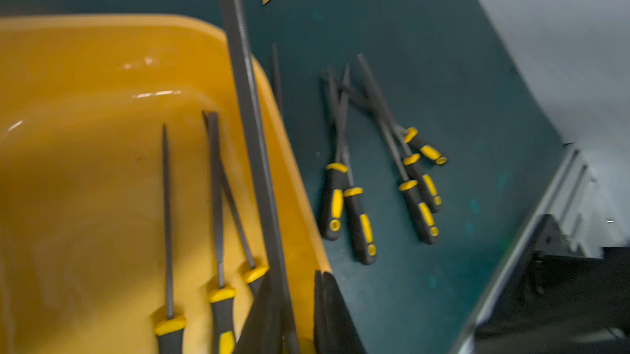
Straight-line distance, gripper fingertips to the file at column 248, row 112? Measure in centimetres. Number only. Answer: 6.6
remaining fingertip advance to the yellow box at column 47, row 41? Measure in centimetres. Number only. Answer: 7.1
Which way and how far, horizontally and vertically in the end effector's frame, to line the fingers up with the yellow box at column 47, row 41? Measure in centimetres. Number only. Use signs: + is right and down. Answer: (-12.2, -6.9)
